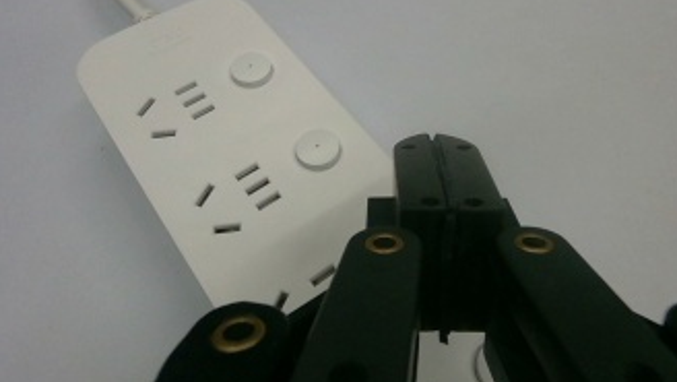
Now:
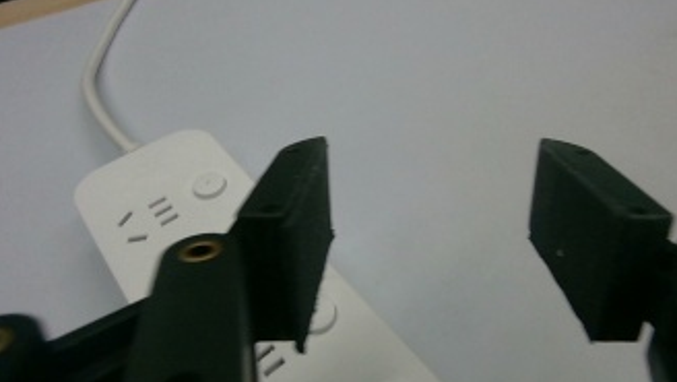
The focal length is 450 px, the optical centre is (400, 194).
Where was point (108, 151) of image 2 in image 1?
[113, 15]
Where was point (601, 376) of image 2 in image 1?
out of view
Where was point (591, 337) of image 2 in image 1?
on the gripper
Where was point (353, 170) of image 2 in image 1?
[421, 64]
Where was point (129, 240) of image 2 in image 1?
[152, 135]
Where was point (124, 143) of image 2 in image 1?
[135, 8]
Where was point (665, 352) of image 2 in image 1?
on the gripper
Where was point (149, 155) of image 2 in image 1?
[170, 26]
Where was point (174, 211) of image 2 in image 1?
[208, 101]
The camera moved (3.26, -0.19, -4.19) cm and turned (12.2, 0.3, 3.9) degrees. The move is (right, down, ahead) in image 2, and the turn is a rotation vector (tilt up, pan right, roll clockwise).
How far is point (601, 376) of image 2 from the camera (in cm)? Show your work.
Same point in image 1: out of view, so can't triangulate
Depth ≈ 18.0 cm
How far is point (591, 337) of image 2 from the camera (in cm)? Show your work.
Same point in image 1: it moves with the camera, so can't triangulate
Depth ≈ 8.6 cm
